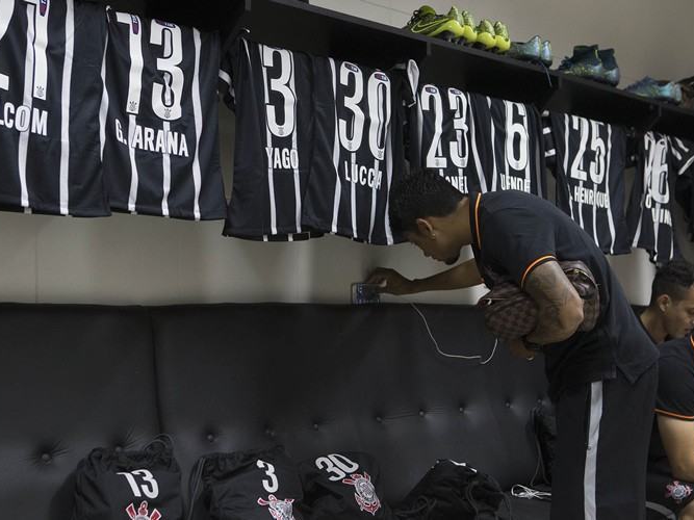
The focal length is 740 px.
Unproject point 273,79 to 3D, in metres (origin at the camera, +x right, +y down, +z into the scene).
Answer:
(-0.24, -0.60, 2.47)

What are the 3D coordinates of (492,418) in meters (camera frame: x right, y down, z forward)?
(0.59, 0.64, 3.03)

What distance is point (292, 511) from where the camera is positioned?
7.05 ft

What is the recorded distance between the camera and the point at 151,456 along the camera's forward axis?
2.12 metres

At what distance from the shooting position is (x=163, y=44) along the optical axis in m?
2.25

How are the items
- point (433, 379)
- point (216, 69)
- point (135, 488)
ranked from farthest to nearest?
point (433, 379), point (216, 69), point (135, 488)

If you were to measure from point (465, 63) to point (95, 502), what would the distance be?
210 centimetres

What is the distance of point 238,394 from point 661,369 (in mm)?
1386

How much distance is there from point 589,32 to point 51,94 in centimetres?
324

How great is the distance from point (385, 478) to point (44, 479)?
3.79 feet

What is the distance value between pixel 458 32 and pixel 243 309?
1.36m

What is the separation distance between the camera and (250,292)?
2758 mm

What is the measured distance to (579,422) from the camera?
2.07 m

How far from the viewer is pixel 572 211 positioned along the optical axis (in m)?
3.38

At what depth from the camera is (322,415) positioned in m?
2.60

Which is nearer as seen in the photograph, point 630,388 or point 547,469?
point 630,388

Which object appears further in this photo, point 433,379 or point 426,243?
point 433,379

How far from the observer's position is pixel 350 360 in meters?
2.70

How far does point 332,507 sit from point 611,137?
2364mm

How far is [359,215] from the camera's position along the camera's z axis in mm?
2625

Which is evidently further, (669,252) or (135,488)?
(669,252)

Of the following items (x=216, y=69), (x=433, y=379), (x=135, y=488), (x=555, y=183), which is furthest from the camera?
(x=555, y=183)

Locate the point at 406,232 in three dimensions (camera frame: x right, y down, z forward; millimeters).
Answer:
(183, -85, 2294)
